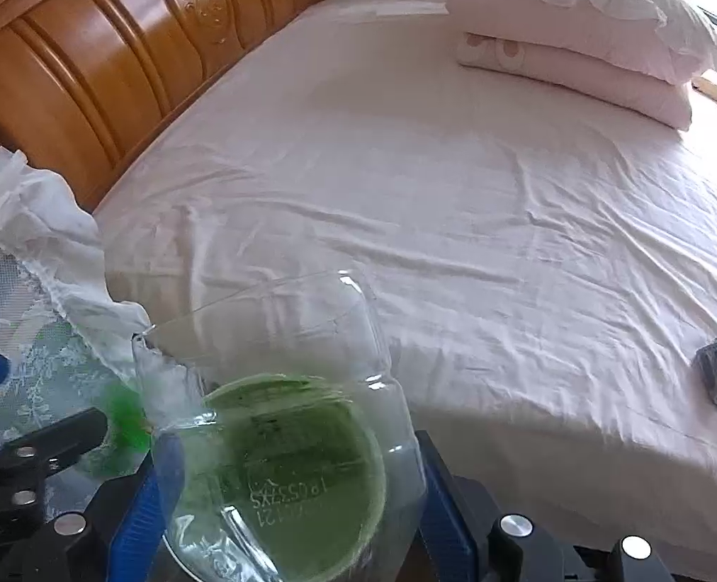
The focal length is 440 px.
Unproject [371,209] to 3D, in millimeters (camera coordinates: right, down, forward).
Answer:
(23, -131, 694)

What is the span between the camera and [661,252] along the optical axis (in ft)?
2.040

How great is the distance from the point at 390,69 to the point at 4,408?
3.400 feet

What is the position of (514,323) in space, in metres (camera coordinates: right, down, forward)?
(0.209, 0.040, 0.555)

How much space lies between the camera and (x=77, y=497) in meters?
0.363

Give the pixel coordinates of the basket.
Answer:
(293, 488)

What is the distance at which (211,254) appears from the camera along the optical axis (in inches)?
25.79

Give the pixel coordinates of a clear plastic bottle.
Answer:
(286, 452)

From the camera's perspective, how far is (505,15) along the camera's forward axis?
2.662ft

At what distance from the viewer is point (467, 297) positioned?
58.3 cm

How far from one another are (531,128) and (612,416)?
1.993 ft

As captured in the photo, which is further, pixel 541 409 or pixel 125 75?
pixel 125 75

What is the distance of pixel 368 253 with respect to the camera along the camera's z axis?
63.7 cm

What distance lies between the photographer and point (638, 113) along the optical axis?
0.880 metres

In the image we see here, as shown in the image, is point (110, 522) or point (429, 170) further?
point (429, 170)

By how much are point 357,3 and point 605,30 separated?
35.13 inches

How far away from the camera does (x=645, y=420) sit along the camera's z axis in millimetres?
452

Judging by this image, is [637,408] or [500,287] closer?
[637,408]

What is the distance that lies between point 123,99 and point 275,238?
1.651ft
